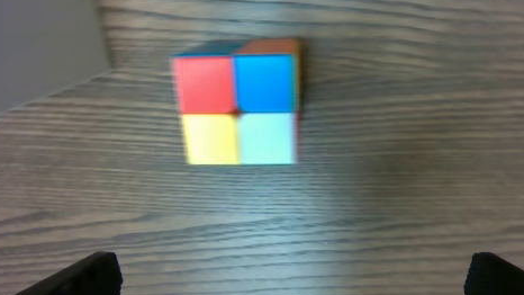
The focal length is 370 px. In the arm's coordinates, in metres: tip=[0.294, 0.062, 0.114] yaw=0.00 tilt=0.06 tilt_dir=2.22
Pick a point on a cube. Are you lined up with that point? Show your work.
Cube: at (267, 130)
Going straight down, the gripper lands at: (294, 157)
Gap right in the picture ~ -0.012 m
Gap up in the picture ~ 0.012 m
Picture right, in the arm's axes = (cos(yaw), sin(yaw)) = (cos(0.00), sin(0.00)) = (1.000, 0.000)
Picture up, in the arm's axes = (-sin(yaw), cos(yaw)) = (0.000, 1.000)
Move = gap right * picture right + gap up * picture up = -0.012 * (1.000, 0.000) + 0.012 * (0.000, 1.000) = (-0.012, 0.012) m
Goal = tip + move = (0.294, 0.062) + (-0.012, 0.012) = (0.282, 0.074) m
Length of the move = sqrt((-0.012)**2 + 0.012**2) = 0.017 m
Lined up (within 0.02 m)? 0.017 < 0.02, so yes
